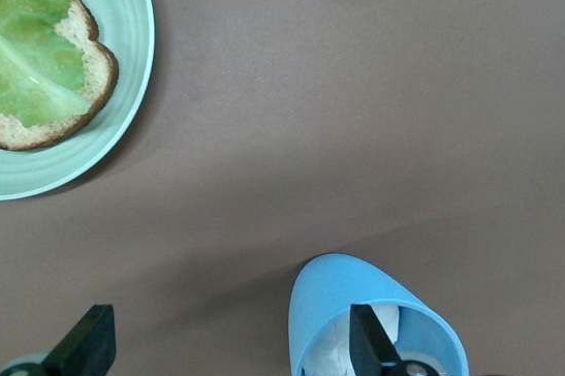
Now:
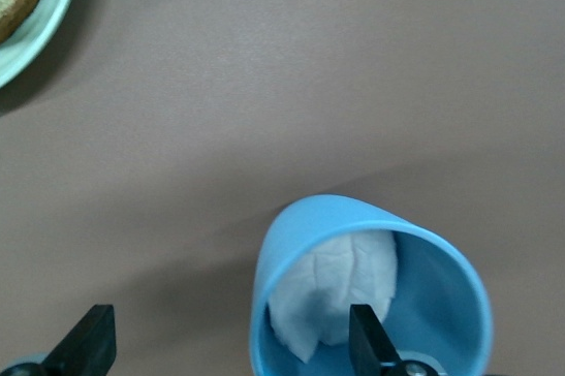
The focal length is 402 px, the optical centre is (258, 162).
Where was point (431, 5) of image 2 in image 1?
[426, 99]
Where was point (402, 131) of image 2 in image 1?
[402, 200]
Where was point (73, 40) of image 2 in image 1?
[136, 126]
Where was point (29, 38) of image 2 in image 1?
[103, 127]
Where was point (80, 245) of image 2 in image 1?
[136, 292]
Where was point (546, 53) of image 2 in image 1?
[519, 136]
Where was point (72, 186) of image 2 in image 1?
[132, 244]
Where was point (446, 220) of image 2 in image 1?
[438, 272]
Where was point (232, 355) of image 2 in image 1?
out of view
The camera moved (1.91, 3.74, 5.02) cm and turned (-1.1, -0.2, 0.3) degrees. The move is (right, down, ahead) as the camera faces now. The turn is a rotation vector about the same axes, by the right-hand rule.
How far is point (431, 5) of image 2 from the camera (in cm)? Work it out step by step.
Same point in image 1: (426, 99)
Lens distortion: small
Without the rotation = (426, 99) rotated by (1.1, 0.2, -0.3) degrees = (428, 90)
Shift in y = 90 - 5 = 85 px
Pixels from centre = 90 - 162 = -72 px
Depth = (focal length × move down - pixels from centre × move ahead) / shift = (402 × 3.74 - (-72) × 5.02) / 85 = (1503.48 - (-361.44)) / 85 = 1864.92 / 85 = 21.9 cm
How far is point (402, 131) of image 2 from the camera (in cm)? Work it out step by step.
Same point in image 1: (402, 200)
Lens distortion: small
Without the rotation = (402, 200) rotated by (1.1, 0.2, -0.3) degrees = (404, 192)
Shift in y = 192 - 131 = 61 px
Pixels from centre = 192 - 162 = 30 px
Depth = (focal length × move down - pixels from centre × move ahead) / shift = (402 × 3.74 - 30 × 5.02) / 61 = (1503.48 - 150.6) / 61 = 1352.88 / 61 = 22.2 cm
